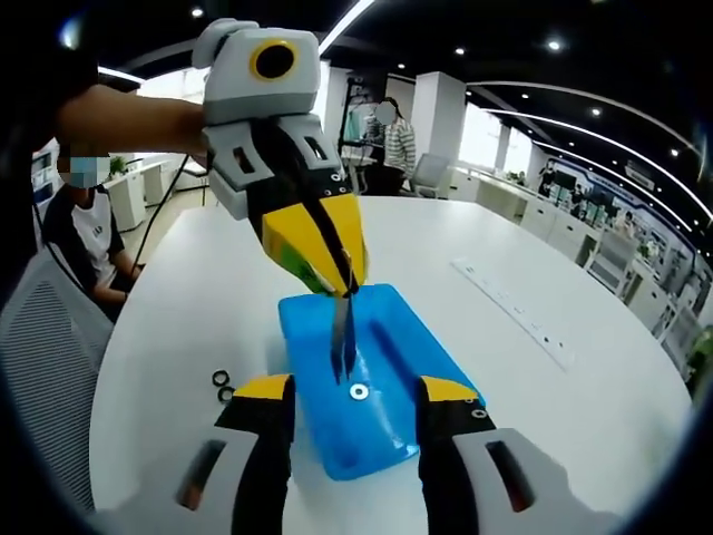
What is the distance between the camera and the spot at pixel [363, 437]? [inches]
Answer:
It's roughly 6.1 inches from the lens.
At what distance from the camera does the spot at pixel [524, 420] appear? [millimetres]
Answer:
Looks like 161 millimetres.
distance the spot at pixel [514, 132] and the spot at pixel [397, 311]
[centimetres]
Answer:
The distance is about 652.8 centimetres.
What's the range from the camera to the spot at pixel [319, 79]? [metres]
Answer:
Around 0.117 metres.
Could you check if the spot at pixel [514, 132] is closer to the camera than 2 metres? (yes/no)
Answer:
No.
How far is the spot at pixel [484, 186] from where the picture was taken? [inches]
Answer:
It's about 99.9 inches away.
